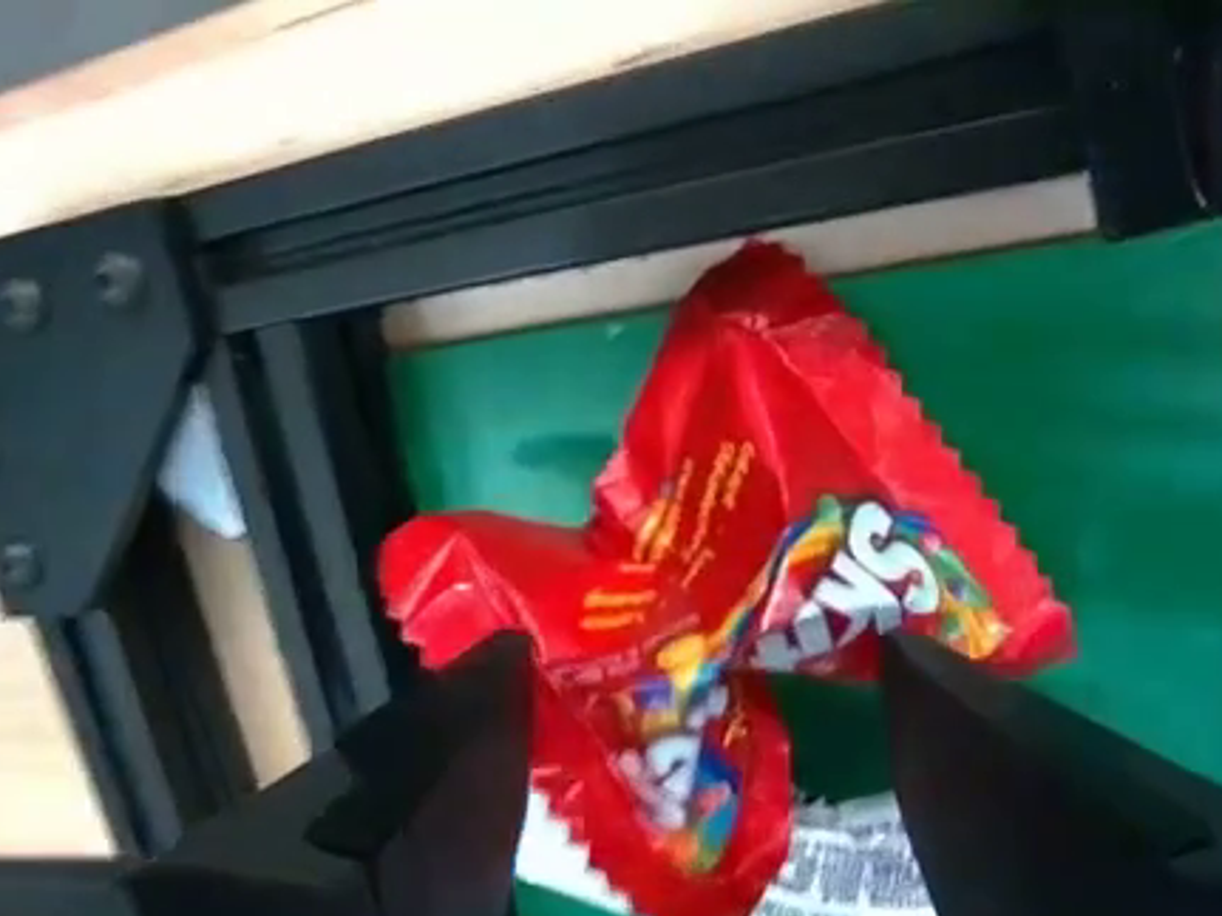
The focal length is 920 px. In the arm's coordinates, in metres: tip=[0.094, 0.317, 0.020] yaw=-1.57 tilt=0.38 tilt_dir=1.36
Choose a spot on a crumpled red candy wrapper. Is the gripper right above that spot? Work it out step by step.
Crumpled red candy wrapper: pixel (758, 579)
Spot straight below the gripper: (720, 678)
Error right in the image ~ 0.003 m
Error up in the image ~ 0.012 m
Image right, in the arm's axes = (cos(yaw), sin(yaw)) = (cos(-1.57), sin(-1.57)) = (0.001, -1.000)
Image up, in the arm's axes = (-sin(yaw), cos(yaw)) = (1.000, 0.001)
Move = error right * image right + error up * image up = 0.003 * (0.001, -1.000) + 0.012 * (1.000, 0.001) = (0.012, -0.003) m
New position = tip + move = (0.094, 0.317) + (0.012, -0.003) = (0.106, 0.314) m
Distance to move = sqrt(0.012**2 + (-0.003)**2) = 0.012 m
Lined up (within 0.02 m)? 0.012 < 0.02, so yes
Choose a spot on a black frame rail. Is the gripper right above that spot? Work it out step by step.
Black frame rail: pixel (659, 143)
Spot straight below the gripper: (720, 678)
Error right in the image ~ -0.012 m
Error up in the image ~ 0.061 m
Image right, in the arm's axes = (cos(yaw), sin(yaw)) = (cos(-1.57), sin(-1.57)) = (0.001, -1.000)
Image up, in the arm's axes = (-sin(yaw), cos(yaw)) = (1.000, 0.001)
Move = error right * image right + error up * image up = -0.012 * (0.001, -1.000) + 0.061 * (1.000, 0.001) = (0.061, 0.012) m
New position = tip + move = (0.094, 0.317) + (0.061, 0.012) = (0.155, 0.329) m
Distance to move = sqrt(0.061**2 + 0.012**2) = 0.062 m
Lined up (within 0.02 m)? 0.062 >= 0.02, so no
